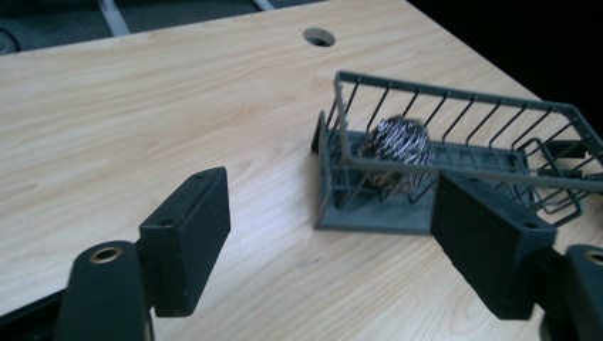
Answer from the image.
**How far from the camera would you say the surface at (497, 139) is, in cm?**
40

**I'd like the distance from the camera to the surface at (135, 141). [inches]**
12

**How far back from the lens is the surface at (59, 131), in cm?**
28

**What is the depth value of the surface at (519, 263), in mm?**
68

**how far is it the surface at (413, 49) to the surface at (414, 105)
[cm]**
14

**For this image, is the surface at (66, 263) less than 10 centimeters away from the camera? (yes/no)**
No.

